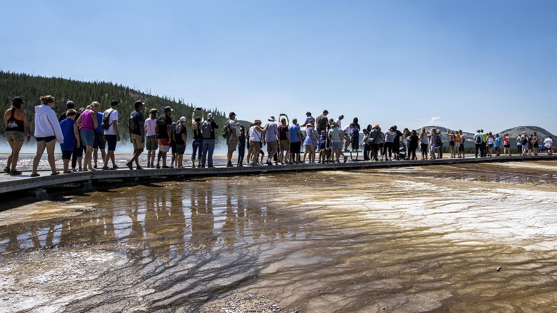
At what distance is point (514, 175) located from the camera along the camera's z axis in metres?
13.9

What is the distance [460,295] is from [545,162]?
26.1 m

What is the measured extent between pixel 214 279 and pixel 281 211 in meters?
2.97

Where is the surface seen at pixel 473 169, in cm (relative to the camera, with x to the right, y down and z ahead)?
(847, 57, 1700)

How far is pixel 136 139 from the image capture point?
10.4m

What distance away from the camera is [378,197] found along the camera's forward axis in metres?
7.38

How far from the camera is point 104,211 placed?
604cm

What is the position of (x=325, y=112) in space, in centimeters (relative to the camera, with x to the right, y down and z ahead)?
(198, -188, 1661)

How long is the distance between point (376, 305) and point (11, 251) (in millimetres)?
3461

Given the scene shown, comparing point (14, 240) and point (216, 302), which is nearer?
point (216, 302)

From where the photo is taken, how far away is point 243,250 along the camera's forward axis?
155 inches

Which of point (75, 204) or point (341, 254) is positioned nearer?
point (341, 254)

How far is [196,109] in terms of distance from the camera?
43.9ft

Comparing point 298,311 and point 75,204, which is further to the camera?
point 75,204

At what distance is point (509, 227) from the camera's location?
483 cm

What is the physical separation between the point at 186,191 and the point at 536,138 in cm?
3266

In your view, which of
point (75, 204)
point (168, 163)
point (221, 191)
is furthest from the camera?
point (168, 163)

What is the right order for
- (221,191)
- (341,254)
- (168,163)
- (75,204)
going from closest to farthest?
(341,254) → (75,204) → (221,191) → (168,163)

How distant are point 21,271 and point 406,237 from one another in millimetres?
3755

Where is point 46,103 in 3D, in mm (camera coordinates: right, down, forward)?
(-4753, -1087, 8039)

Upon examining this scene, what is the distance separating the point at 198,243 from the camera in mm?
4160

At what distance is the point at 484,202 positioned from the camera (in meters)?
6.76

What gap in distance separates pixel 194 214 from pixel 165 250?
187 centimetres
